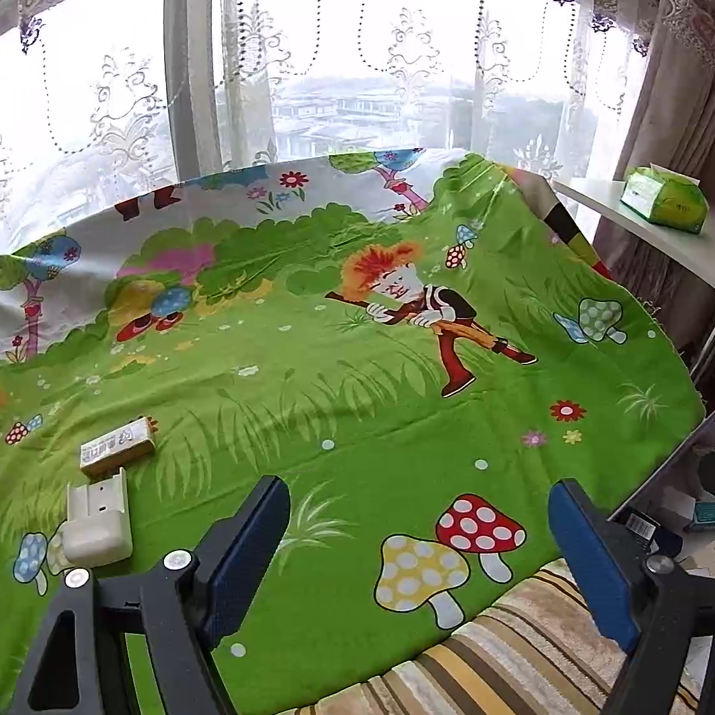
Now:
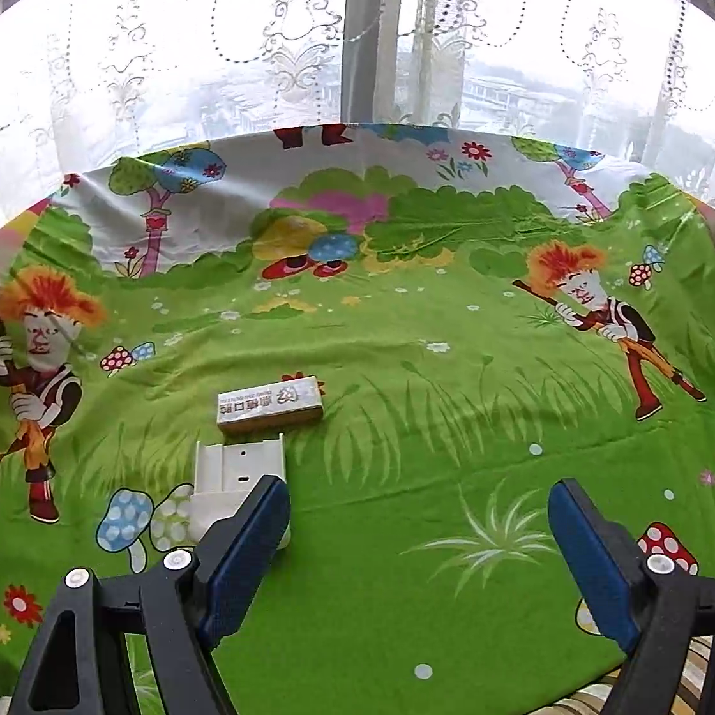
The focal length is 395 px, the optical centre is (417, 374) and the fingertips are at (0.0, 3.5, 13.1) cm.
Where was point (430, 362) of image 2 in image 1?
[240, 385]
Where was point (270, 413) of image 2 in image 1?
[114, 453]
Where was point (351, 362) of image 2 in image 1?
[178, 399]
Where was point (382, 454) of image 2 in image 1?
[198, 471]
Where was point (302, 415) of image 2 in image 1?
[137, 450]
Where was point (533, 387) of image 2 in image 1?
[331, 389]
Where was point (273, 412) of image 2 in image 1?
[116, 451]
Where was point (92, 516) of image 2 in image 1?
[10, 558]
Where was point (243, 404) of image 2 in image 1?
[97, 449]
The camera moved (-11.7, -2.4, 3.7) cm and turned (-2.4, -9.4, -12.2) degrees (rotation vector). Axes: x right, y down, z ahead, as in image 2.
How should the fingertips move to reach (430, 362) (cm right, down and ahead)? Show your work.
Same point in image 1: (240, 385)
Lens distortion: too large to triangulate
Depth: about 33.6 cm
Right of the camera = (x - centre x) * depth / focal length = (430 - 417) * 33.6 / 395 = 1.1 cm
Down from the camera = (y - centre y) * depth / focal length = (362 - 374) * 33.6 / 395 = -1.0 cm
Offset = (right, down, depth) - fingertips = (1.1, -1.0, 33.6) - (0.0, 3.5, 13.1) = (1.1, -4.5, 20.5) cm
Would closing now pinch that exact spot? no
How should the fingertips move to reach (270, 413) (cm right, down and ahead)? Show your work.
Same point in image 1: (114, 453)
Lens distortion: too large to triangulate
Depth: about 26.5 cm
Right of the camera: about -10.4 cm
Down from the camera: about 2.8 cm
Offset = (right, down, depth) - fingertips = (-10.4, 2.8, 26.5) - (0.0, 3.5, 13.1) = (-10.4, -0.7, 13.4) cm
Would closing now pinch that exact spot? no
